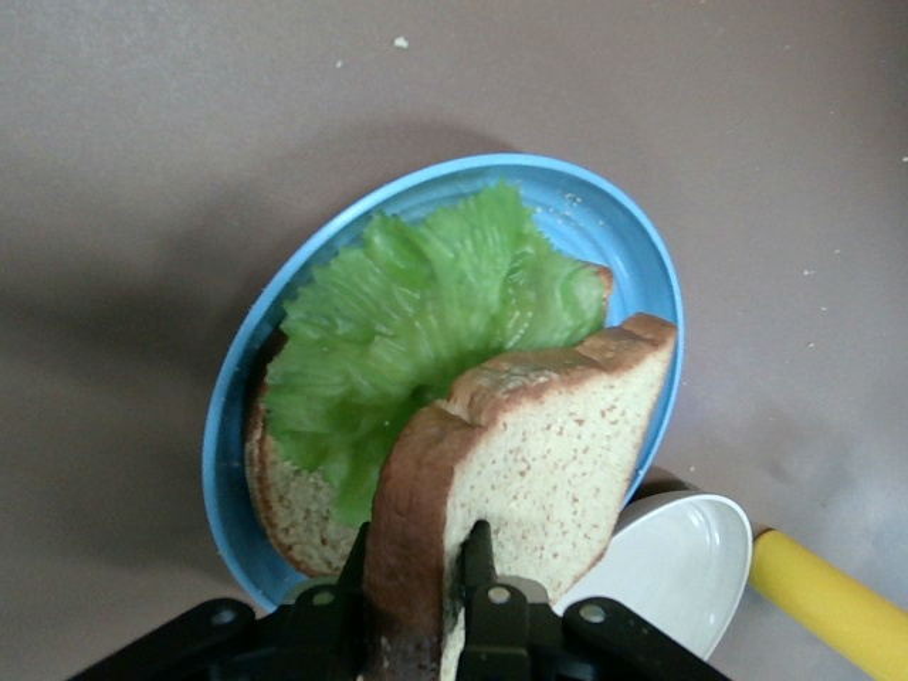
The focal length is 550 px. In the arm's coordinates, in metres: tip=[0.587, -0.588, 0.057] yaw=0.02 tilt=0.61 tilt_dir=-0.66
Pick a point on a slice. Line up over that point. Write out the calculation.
Slice: pixel (531, 446)
Spot straight below the gripper: (356, 448)
Error right in the image ≈ 0.026 m
Error up in the image ≈ 0.040 m
Image right, in the arm's axes = (cos(yaw), sin(yaw)) = (cos(0.02), sin(0.02)) = (1.000, 0.020)
Image up, in the arm's axes = (-sin(yaw), cos(yaw)) = (-0.020, 1.000)
Move = error right · image right + error up · image up = 0.026 · (1.000, 0.020) + 0.040 · (-0.020, 1.000) = (0.025, 0.041) m
New position = tip + move = (0.587, -0.588) + (0.025, 0.041) = (0.612, -0.547) m
Length of the move = √(0.025² + 0.041²) = 0.048 m
Already lined up (within 0.02 m)? 0.048 ≥ 0.02, so no
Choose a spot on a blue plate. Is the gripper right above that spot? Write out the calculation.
Blue plate: pixel (590, 220)
Spot straight below the gripper: (356, 448)
Error right in the image ≈ 0.097 m
Error up in the image ≈ 0.078 m
Image right, in the arm's axes = (cos(yaw), sin(yaw)) = (cos(0.02), sin(0.02)) = (1.000, 0.020)
Image up, in the arm's axes = (-sin(yaw), cos(yaw)) = (-0.020, 1.000)
Move = error right · image right + error up · image up = 0.097 · (1.000, 0.020) + 0.078 · (-0.020, 1.000) = (0.095, 0.080) m
New position = tip + move = (0.587, -0.588) + (0.095, 0.080) = (0.682, -0.508) m
Length of the move = √(0.095² + 0.080²) = 0.124 m
Lined up (within 0.02 m)? 0.124 ≥ 0.02, so no
